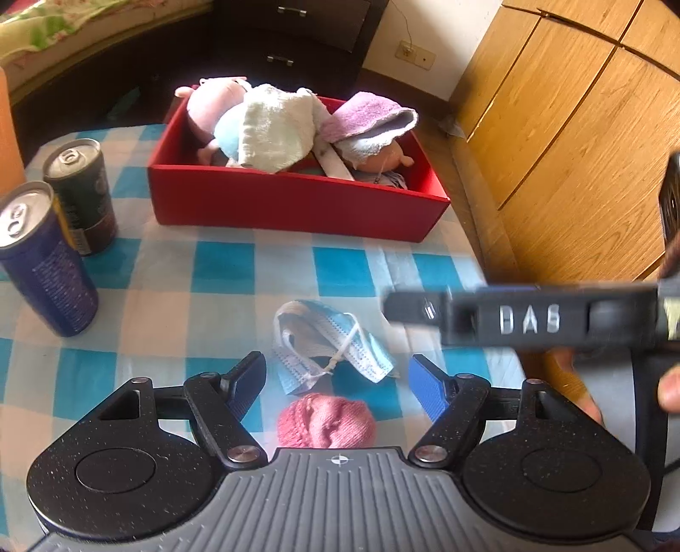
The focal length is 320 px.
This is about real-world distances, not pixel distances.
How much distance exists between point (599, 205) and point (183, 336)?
649 millimetres

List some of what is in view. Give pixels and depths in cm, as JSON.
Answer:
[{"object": "checked cloth", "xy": [221, 271], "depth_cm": 25.7}, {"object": "crumpled blue face mask", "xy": [332, 346], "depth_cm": 22.9}]

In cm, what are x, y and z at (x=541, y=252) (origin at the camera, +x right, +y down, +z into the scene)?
(42.4, -7.3, 56.8)

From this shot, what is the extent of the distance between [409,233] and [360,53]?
840 millimetres

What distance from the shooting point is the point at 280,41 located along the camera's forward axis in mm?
791

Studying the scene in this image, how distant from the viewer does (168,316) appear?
0.220 m

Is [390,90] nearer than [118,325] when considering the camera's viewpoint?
No

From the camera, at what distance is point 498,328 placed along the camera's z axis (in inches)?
3.93

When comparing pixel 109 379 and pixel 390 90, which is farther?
pixel 390 90

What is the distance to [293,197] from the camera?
26.8 centimetres

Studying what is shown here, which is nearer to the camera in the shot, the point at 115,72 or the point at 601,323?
the point at 601,323

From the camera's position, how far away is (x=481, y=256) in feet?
2.673

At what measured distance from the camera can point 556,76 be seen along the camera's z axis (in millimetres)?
524

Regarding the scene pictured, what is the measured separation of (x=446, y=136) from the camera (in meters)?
1.197

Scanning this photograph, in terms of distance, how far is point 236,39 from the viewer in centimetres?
77.9

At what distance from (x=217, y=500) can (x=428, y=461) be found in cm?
4.3

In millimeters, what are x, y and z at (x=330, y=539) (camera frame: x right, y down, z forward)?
(-1, 40, 39)

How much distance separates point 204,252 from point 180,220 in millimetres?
42
